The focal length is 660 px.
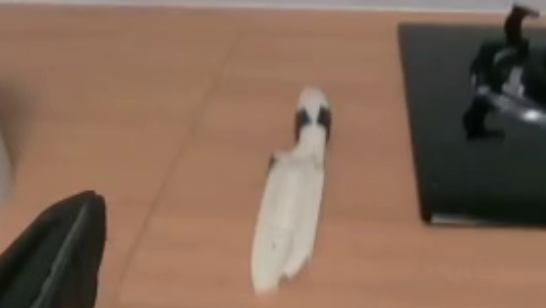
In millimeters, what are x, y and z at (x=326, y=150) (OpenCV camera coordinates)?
(46, -2, 578)

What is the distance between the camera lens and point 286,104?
2.160 ft

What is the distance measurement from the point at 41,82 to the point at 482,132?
0.444 metres

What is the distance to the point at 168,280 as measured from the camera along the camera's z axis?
434 mm

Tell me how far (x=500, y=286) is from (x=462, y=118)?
23.4 centimetres

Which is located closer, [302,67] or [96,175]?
[96,175]

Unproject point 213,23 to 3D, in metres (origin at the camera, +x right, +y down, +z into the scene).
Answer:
(-0.075, -0.162, 0.865)

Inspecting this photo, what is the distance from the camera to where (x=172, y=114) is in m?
0.642

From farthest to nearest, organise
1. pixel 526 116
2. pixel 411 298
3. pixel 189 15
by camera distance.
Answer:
pixel 189 15, pixel 526 116, pixel 411 298

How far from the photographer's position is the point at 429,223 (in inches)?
19.08

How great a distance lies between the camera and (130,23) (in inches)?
34.04

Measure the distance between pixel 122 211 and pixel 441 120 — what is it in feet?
1.004

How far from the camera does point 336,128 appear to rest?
0.616 metres

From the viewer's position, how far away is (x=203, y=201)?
0.511 metres

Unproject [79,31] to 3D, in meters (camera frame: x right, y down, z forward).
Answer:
(-0.235, -0.147, 0.842)

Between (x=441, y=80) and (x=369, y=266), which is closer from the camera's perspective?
(x=369, y=266)

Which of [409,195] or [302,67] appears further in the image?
[302,67]

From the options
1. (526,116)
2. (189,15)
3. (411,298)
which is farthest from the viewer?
(189,15)

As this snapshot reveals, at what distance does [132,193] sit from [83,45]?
0.326m

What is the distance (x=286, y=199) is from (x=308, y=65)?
0.285 meters

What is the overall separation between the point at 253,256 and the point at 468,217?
0.548 ft

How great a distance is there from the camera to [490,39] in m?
0.798

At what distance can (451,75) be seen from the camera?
0.707 meters
